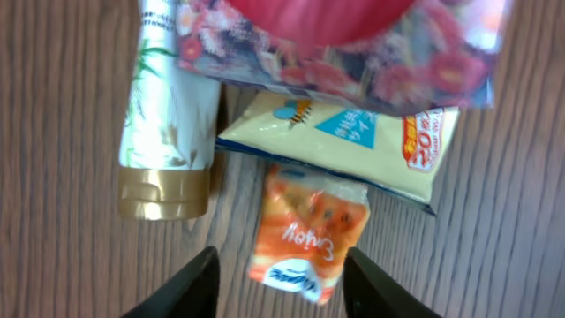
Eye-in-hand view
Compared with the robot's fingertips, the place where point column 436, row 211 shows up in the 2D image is higher.
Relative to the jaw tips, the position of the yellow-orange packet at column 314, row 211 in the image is higher.
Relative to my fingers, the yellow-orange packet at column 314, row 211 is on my right.
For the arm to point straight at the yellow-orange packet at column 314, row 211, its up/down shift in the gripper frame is 2.0 cm down.
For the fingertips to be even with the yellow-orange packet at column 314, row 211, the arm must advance 5.8 cm.
